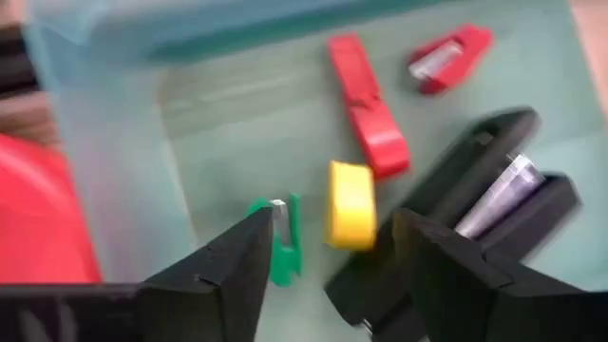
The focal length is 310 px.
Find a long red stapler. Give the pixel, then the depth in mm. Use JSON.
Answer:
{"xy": [366, 106], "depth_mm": 149}

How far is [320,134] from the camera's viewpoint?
0.157 meters

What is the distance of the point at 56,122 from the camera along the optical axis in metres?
0.139

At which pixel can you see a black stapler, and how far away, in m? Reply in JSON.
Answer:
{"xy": [456, 204], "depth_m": 0.129}

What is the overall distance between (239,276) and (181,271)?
0.043 ft

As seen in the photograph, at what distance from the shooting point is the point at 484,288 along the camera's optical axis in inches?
2.37

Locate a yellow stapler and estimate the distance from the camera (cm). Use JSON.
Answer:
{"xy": [350, 204], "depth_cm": 13.0}

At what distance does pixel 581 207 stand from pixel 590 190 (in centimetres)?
1.1

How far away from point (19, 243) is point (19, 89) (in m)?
0.071

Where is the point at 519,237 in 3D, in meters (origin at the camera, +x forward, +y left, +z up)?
(0.135, -0.094, -0.028)

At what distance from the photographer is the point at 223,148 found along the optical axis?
0.151 m

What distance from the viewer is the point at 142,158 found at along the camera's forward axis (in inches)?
5.64

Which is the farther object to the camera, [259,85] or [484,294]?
[259,85]

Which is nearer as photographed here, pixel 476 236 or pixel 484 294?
pixel 484 294

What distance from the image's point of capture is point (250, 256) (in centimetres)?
7.8

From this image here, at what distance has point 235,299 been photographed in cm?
6.8

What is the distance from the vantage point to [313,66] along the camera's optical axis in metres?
0.158

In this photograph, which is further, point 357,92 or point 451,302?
point 357,92

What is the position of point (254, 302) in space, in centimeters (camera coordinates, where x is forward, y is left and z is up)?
(8.3, 1.4, -3.5)

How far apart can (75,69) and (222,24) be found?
0.069 meters
